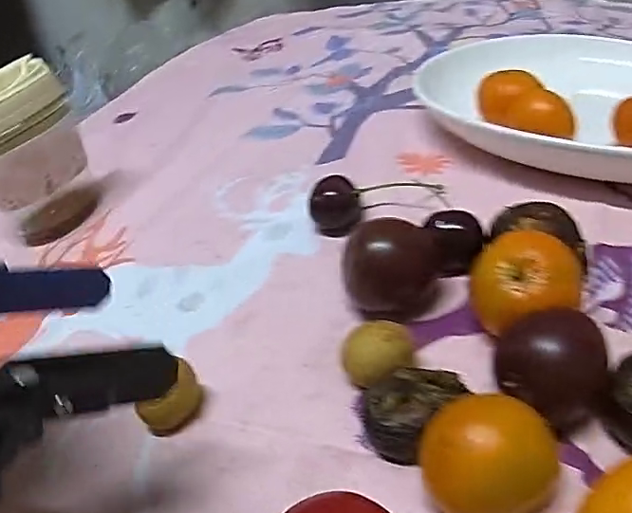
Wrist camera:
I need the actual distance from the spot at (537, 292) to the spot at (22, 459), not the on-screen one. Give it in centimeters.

~21.1 centimetres

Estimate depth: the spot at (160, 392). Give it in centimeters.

~16.0 centimetres

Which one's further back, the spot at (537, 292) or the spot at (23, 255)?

The spot at (23, 255)

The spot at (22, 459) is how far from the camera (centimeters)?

~21.1 centimetres

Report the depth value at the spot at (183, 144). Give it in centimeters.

~45.2 centimetres

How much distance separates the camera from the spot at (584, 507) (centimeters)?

~12.9 centimetres

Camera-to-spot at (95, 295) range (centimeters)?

~23.2 centimetres

